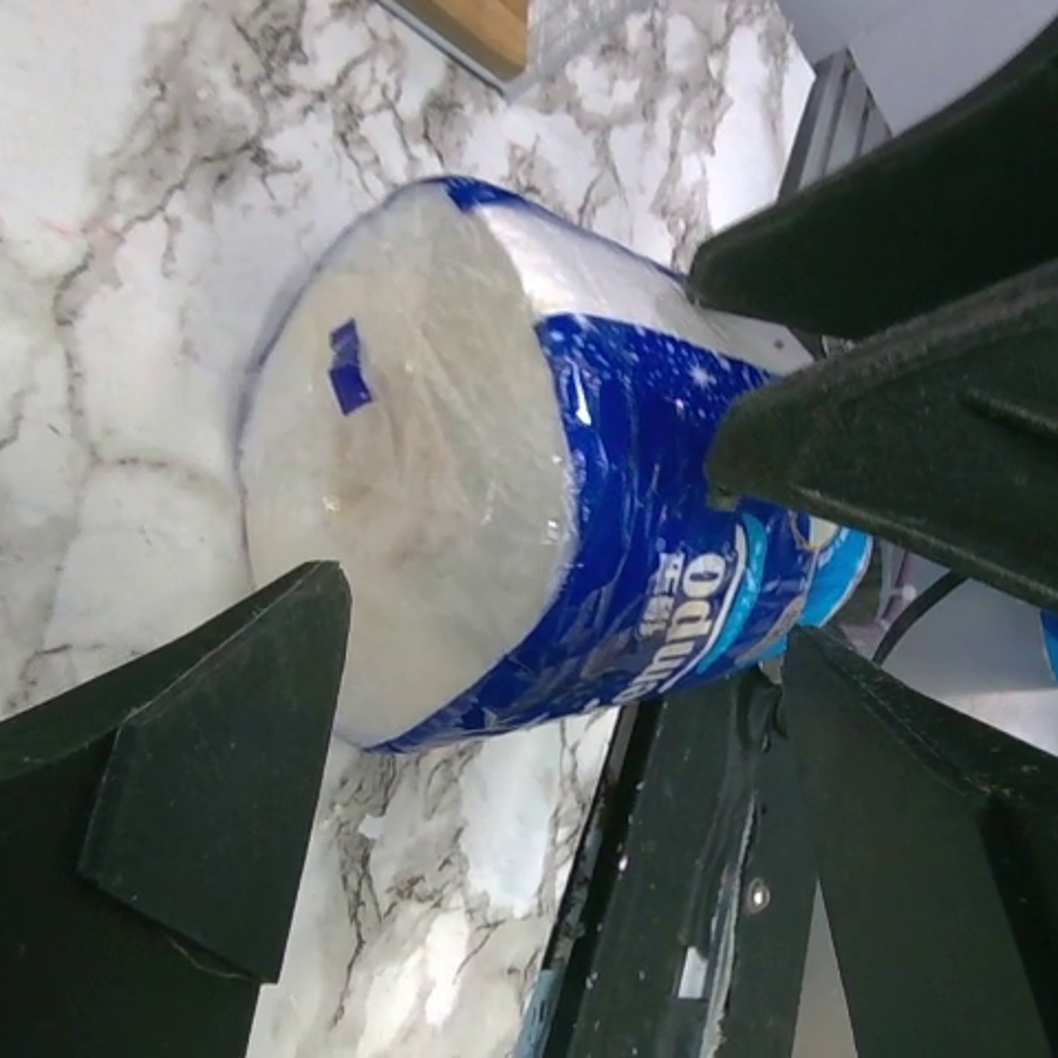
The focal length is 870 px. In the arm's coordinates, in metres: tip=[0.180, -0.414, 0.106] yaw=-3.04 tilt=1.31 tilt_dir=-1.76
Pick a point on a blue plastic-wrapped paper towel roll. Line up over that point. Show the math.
Blue plastic-wrapped paper towel roll: pixel (492, 395)
Going straight down, the gripper lands at: (561, 648)
Error right in the image ≈ -0.024 m
Error up in the image ≈ 0.037 m
Image right, in the arm's axes = (cos(yaw), sin(yaw)) = (cos(-3.04), sin(-3.04)) = (-0.995, -0.101)
Image up, in the arm's axes = (-sin(yaw), cos(yaw)) = (0.101, -0.995)
Move = error right × image right + error up × image up = -0.024 × (-0.995, -0.101) + 0.037 × (0.101, -0.995) = (0.028, -0.034) m
Goal = tip + move = (0.180, -0.414) + (0.028, -0.034) = (0.208, -0.448) m
Distance to move = √(0.028² + (-0.034)²) = 0.044 m
Lined up before moving (within 0.02 m)? 0.044 ≥ 0.02, so no
